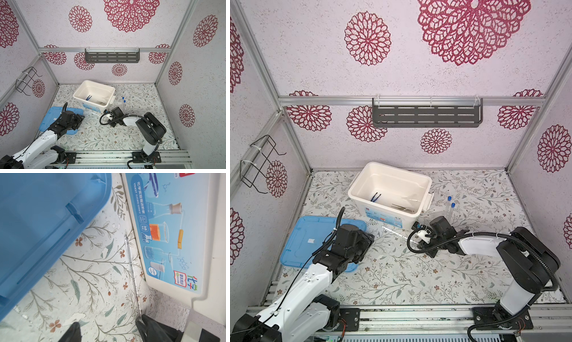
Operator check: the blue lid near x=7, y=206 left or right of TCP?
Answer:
left
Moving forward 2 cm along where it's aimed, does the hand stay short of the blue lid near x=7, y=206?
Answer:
yes
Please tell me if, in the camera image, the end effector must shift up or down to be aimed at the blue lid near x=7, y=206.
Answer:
up
